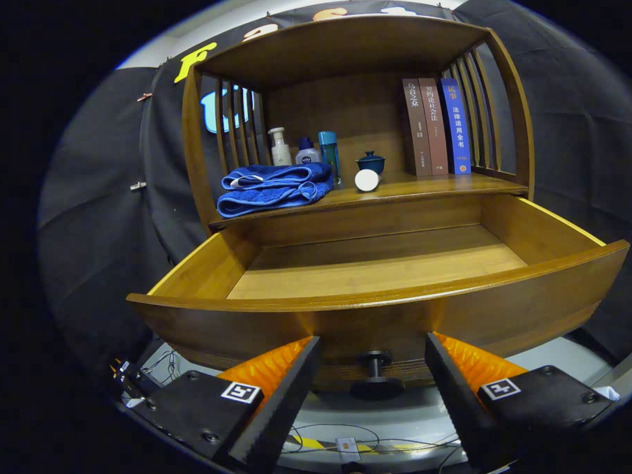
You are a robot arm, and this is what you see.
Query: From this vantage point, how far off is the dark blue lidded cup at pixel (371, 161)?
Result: Around 47.9 cm
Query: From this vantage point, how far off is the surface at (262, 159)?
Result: Around 59.9 cm
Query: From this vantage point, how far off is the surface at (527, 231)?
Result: Around 22.7 cm
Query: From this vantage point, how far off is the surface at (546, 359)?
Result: Around 9.6 cm
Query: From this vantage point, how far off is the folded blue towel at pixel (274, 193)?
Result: Around 34.5 cm
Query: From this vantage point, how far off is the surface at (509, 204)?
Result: Around 26.8 cm
